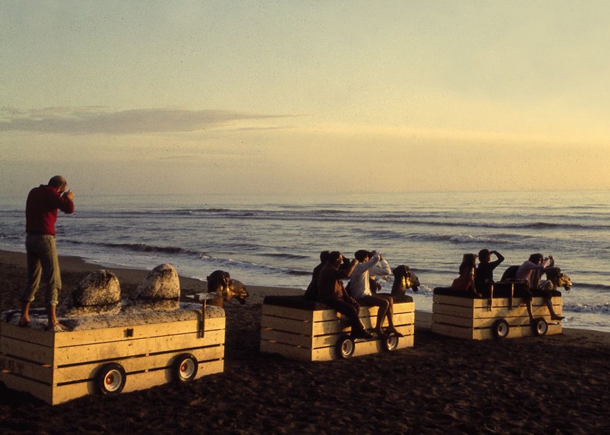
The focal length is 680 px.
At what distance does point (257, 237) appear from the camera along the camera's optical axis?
1677 inches

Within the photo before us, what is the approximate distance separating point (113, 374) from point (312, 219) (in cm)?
5481

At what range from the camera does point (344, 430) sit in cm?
673

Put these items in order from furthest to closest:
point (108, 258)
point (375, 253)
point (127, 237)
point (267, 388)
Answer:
point (127, 237)
point (108, 258)
point (375, 253)
point (267, 388)

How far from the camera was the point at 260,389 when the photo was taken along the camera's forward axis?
8219mm

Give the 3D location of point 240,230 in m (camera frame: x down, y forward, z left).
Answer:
(0.92, 49.47, 4.69)

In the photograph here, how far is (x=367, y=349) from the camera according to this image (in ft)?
34.3

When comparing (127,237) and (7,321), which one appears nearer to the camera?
(7,321)

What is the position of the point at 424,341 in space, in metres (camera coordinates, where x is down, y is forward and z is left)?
(2.14, 11.75, -2.07)

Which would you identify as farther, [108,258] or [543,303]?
[108,258]

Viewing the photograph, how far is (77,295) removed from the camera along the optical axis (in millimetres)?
7336

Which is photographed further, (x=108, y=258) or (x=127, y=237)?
(x=127, y=237)

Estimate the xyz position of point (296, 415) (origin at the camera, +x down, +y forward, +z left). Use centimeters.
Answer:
(209, 718, 9)

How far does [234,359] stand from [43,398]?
10.7ft

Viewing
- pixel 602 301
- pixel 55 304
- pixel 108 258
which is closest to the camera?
pixel 55 304

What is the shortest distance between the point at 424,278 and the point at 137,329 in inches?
660

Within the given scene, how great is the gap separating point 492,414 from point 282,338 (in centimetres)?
352

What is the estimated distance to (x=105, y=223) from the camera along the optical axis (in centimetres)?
5719

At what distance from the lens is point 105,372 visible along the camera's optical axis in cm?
730

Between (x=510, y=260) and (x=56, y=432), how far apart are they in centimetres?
2926

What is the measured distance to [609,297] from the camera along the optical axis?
63.2 ft

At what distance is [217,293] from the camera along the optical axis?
904 centimetres

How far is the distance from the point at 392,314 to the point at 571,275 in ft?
54.7
